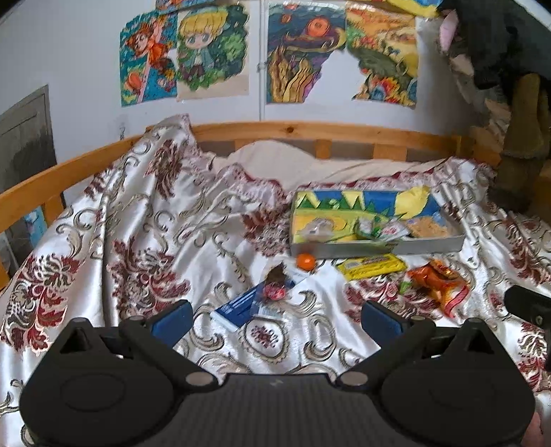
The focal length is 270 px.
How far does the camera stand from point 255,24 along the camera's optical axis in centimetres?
69.4

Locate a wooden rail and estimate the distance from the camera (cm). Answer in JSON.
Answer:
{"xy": [311, 129], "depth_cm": 78.5}

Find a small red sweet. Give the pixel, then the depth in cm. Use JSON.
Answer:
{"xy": [274, 293], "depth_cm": 35.5}

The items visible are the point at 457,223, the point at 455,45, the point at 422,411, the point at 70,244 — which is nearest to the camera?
the point at 422,411

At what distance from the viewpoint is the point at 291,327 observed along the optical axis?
0.324 m

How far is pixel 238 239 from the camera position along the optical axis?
48.2cm

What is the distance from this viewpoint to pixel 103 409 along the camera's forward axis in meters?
0.038

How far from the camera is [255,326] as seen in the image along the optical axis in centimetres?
31.3

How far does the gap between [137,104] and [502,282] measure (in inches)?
46.83

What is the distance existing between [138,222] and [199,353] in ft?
0.766

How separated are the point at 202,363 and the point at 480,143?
0.986 meters

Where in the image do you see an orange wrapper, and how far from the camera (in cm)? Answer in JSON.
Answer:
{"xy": [439, 285], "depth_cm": 32.5}

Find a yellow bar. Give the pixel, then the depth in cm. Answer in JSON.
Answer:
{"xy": [372, 267], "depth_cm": 39.8}

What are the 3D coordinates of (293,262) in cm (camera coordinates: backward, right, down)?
(-46.2, 3.2, 7.0)

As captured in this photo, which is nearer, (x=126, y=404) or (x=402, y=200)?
(x=126, y=404)

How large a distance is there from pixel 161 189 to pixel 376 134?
0.654 meters

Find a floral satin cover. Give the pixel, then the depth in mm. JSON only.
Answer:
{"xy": [140, 240], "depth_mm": 405}

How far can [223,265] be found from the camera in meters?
0.400

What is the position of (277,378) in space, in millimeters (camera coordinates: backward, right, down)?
(-58, 0, 39)

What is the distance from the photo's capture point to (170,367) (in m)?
0.061

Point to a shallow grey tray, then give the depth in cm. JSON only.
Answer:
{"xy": [432, 245], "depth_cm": 43.2}

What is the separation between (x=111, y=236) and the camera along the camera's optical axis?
0.335 metres
